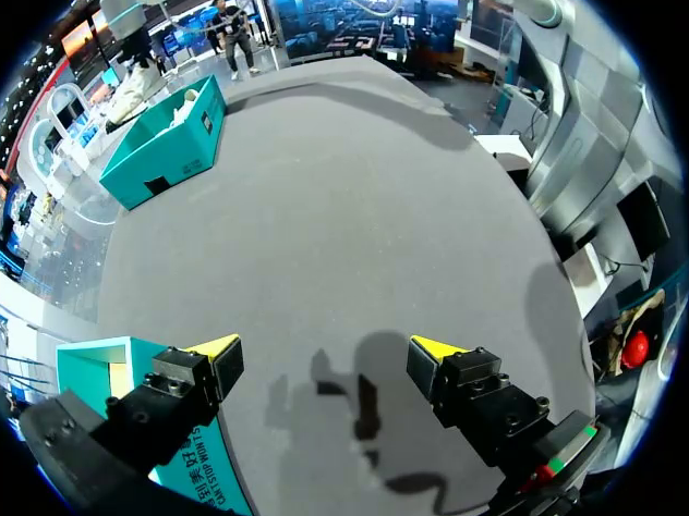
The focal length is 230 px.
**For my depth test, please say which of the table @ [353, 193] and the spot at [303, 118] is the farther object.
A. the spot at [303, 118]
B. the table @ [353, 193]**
A

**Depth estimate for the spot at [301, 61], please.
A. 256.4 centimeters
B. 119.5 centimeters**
A

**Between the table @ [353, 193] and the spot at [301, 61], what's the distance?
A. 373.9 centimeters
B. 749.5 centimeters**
A

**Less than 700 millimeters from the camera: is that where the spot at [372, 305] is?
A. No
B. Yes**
B

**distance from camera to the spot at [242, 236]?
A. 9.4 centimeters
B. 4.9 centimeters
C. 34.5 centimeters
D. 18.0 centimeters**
C

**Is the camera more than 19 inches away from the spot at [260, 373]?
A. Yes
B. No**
B

